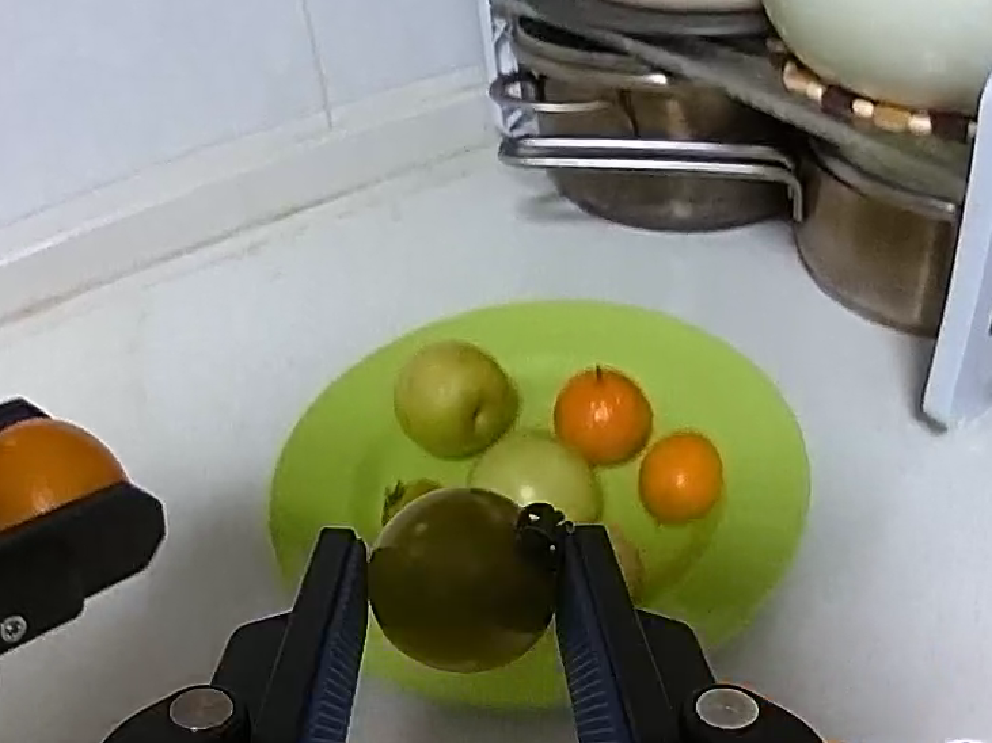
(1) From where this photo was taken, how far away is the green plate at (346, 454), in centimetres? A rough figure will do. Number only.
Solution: 36
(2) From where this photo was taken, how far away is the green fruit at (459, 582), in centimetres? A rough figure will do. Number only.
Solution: 11
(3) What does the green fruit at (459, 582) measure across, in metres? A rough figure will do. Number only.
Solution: 0.03
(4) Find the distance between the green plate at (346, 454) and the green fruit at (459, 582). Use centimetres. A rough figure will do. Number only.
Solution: 26
